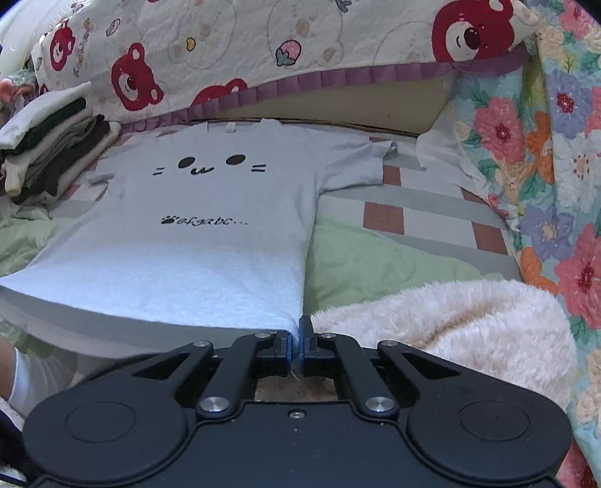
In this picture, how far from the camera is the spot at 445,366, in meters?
Roughly 0.07 m

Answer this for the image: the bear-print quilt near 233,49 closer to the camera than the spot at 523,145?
No

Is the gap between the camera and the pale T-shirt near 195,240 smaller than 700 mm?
Yes

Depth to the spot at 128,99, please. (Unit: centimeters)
Roughly 72 cm

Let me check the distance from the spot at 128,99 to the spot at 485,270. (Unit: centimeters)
Roughly 110 cm

